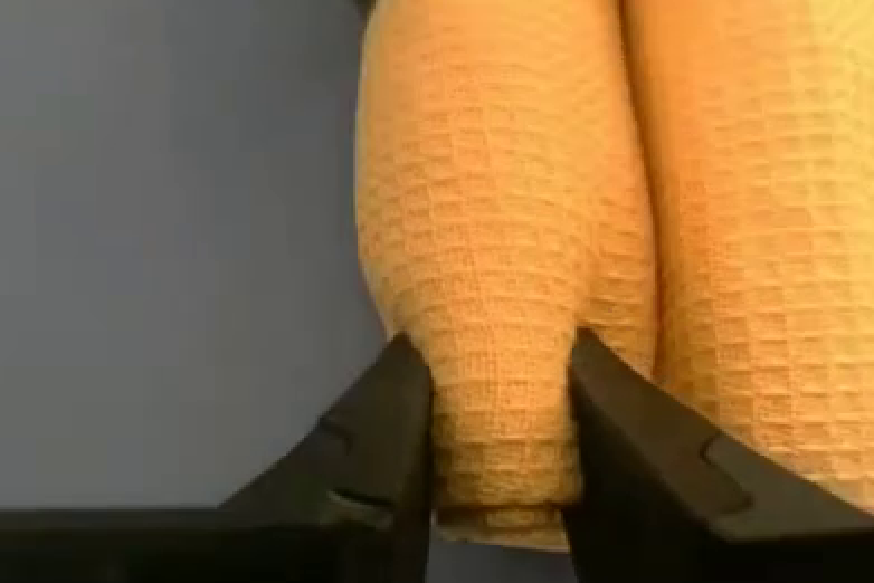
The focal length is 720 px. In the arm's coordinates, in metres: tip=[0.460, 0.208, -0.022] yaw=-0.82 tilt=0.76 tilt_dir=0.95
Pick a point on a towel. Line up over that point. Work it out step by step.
Towel: at (501, 175)
Going straight down, the gripper lands at: (501, 358)
Error right in the image ~ 0.002 m
Error up in the image ~ 0.020 m
Image right, in the arm's axes = (cos(yaw), sin(yaw)) = (cos(-0.82), sin(-0.82)) = (0.682, -0.731)
Image up, in the arm's axes = (-sin(yaw), cos(yaw)) = (0.731, 0.682)
Move = error right * image right + error up * image up = 0.002 * (0.682, -0.731) + 0.020 * (0.731, 0.682) = (0.016, 0.012) m
New position = tip + move = (0.460, 0.208) + (0.016, 0.012) = (0.476, 0.220) m
Length of the move = sqrt(0.016**2 + 0.012**2) = 0.02000 m
Lined up before the move (within 0.02 m)? 0.02000 >= 0.02, so no
